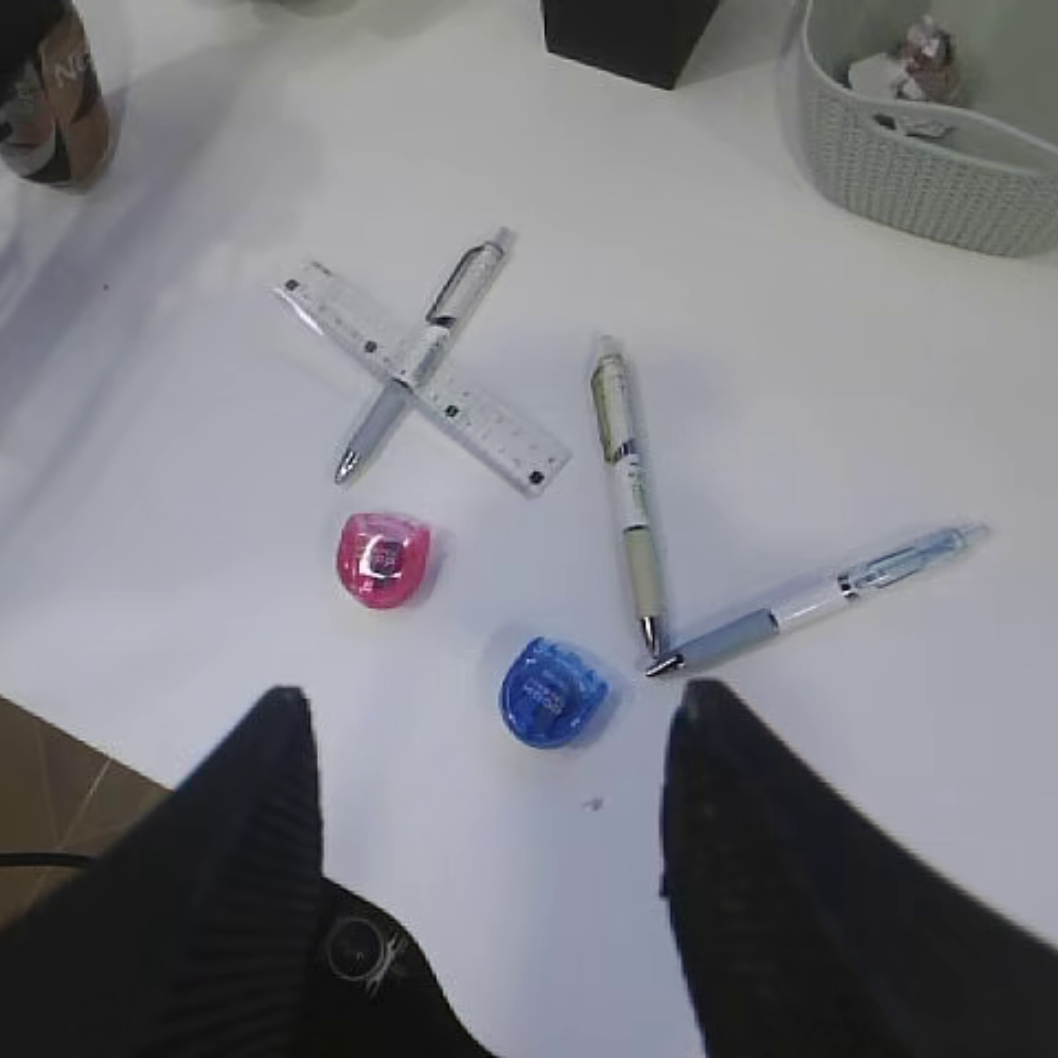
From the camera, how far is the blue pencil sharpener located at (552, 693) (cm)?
42.9 centimetres.
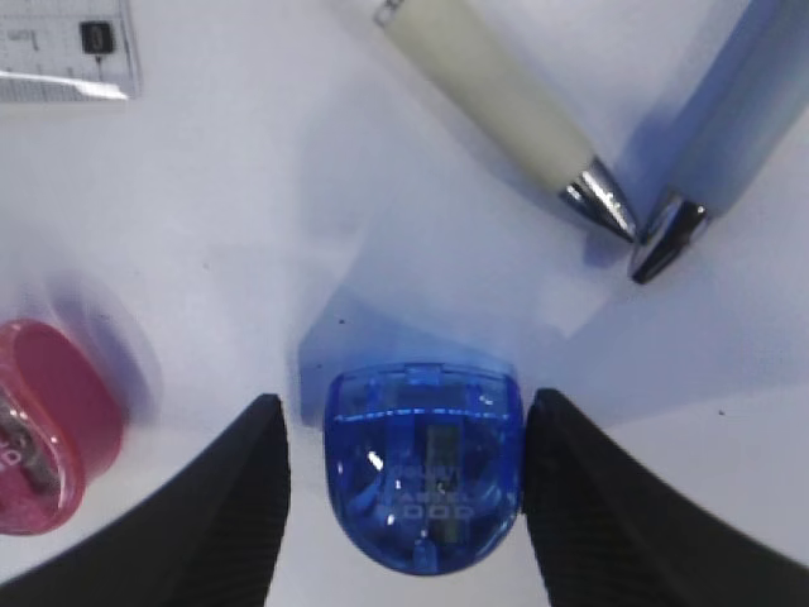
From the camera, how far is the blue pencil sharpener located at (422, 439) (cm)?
10.8 centimetres.
